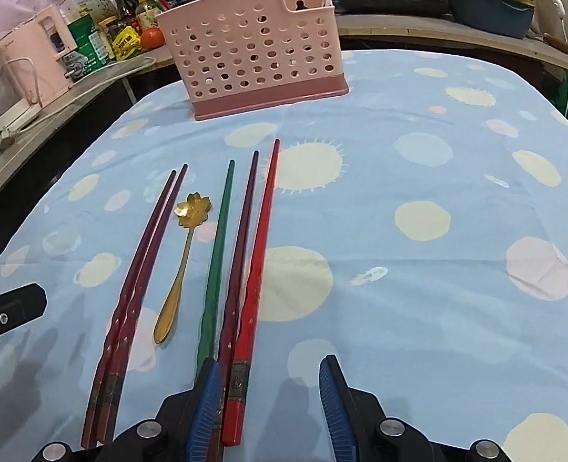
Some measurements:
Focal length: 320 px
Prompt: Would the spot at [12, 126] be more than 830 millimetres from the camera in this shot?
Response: No

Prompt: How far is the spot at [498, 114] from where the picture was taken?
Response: 274 millimetres

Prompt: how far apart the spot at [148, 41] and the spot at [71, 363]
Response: 960 millimetres

